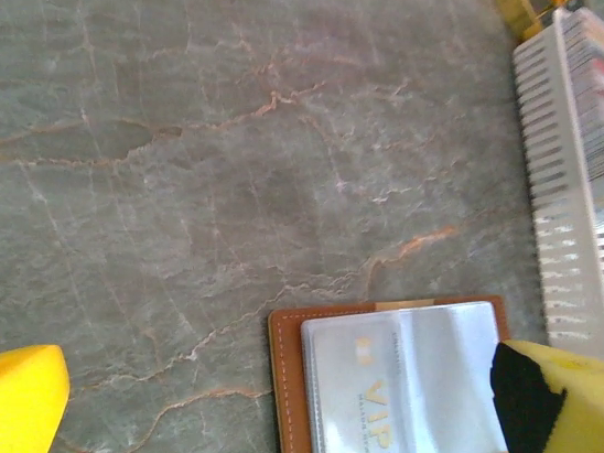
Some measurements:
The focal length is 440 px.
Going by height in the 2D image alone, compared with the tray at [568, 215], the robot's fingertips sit lower.
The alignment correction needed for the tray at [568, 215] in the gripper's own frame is 19 cm right and 6 cm down.
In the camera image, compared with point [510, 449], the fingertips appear higher.
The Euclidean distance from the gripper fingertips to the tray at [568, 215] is 27 cm.
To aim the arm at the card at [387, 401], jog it 5 cm right and 8 cm down.
